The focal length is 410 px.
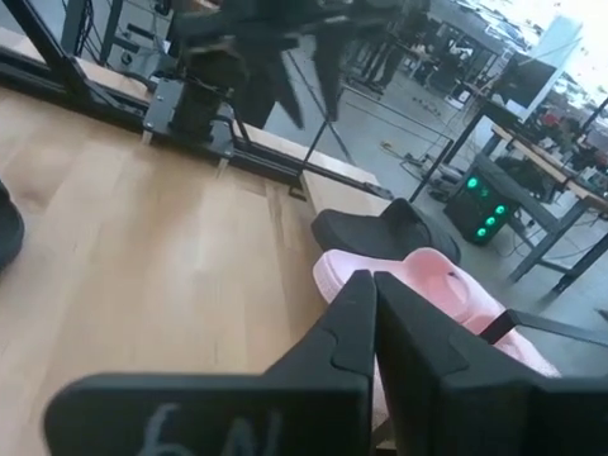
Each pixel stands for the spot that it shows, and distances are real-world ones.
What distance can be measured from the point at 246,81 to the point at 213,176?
0.14 metres

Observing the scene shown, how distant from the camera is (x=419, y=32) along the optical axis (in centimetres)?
459.7

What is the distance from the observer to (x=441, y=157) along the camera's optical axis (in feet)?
14.22

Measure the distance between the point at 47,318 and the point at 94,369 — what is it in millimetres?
53

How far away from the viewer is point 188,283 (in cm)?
39.6

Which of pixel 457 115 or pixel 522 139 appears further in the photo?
pixel 457 115

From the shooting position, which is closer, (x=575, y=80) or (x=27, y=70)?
(x=27, y=70)

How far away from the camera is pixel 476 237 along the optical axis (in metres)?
3.41

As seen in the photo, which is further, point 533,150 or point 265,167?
point 533,150

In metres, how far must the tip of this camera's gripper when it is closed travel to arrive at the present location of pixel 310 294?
0.36

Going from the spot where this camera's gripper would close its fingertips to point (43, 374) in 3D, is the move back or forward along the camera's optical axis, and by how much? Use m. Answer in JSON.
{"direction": "forward", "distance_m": 0.165}

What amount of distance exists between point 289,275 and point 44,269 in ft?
0.77

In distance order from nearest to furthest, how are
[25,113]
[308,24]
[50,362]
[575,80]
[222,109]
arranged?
[50,362] < [308,24] < [25,113] < [222,109] < [575,80]

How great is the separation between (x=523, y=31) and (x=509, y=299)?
116.83 inches

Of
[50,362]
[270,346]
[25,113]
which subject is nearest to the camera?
[50,362]

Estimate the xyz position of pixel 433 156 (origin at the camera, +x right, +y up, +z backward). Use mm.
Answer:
(1442, 794, -4500)

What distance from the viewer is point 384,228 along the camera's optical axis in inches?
19.90

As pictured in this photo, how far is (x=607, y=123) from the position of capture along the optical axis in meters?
3.57

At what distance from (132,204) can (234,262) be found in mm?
124

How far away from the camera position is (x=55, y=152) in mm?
455

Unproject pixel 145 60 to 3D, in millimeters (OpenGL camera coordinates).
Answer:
(-1298, 1376, -3437)

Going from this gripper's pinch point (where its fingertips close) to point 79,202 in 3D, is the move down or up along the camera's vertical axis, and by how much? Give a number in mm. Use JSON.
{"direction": "up", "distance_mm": 42}

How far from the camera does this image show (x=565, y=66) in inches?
153.25

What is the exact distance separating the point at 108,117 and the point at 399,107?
182.95 inches

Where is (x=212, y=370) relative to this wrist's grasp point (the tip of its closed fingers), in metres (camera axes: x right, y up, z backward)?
(-0.089, -0.095, -0.224)

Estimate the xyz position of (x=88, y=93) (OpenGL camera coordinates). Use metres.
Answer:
(-0.272, 0.170, -0.533)

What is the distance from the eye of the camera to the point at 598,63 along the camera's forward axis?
3.74 m
